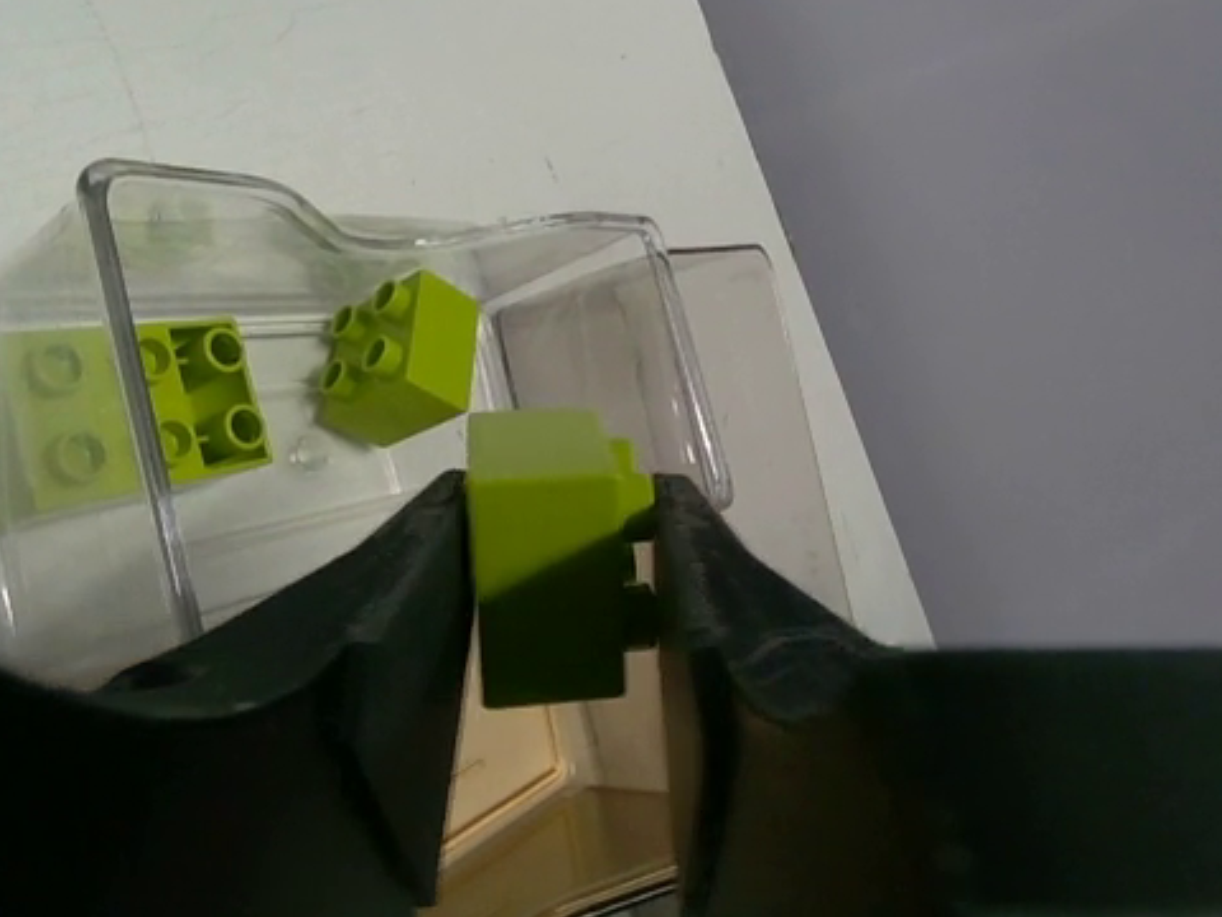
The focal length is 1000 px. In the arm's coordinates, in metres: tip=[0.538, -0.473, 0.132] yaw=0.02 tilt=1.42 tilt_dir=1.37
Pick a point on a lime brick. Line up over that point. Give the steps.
Lime brick: pixel (548, 505)
Spot straight below the gripper: (563, 493)
Offset right in the image ≈ -0.018 m
Offset up in the image ≈ -0.009 m
Image right, in the arm's axes = (cos(yaw), sin(yaw)) = (cos(0.02), sin(0.02)) = (1.000, 0.020)
Image up, in the arm's axes = (-sin(yaw), cos(yaw)) = (-0.020, 1.000)
Move = offset right * image right + offset up * image up = -0.018 * (1.000, 0.020) + (-0.009) * (-0.020, 1.000) = (-0.018, -0.009) m
Goal = tip + move = (0.538, -0.473) + (-0.018, -0.009) = (0.520, -0.482) m
Length of the move = sqrt((-0.018)^2 + (-0.009)^2) = 0.02012 m
Lined up before moving (within 0.02 m)? 0.02012 >= 0.02, so no
